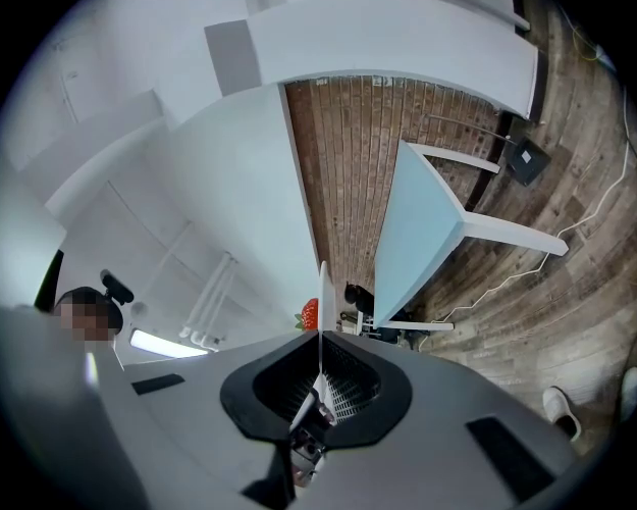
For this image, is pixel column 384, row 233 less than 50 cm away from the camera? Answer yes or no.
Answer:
No
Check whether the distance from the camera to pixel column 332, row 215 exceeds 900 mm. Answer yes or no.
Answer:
Yes
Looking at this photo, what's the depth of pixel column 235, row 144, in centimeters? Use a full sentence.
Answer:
In this image, the depth of pixel column 235, row 144 is roughly 83.8 cm.
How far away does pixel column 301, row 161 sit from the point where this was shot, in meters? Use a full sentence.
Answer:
The camera is separated from pixel column 301, row 161 by 1.018 m.
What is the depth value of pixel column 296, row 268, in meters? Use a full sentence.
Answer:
Pixel column 296, row 268 lies at roughly 2.002 m from the camera.
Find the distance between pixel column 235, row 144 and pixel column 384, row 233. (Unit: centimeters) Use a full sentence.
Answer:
The 3D distance between pixel column 235, row 144 and pixel column 384, row 233 comes to 130.0 cm.
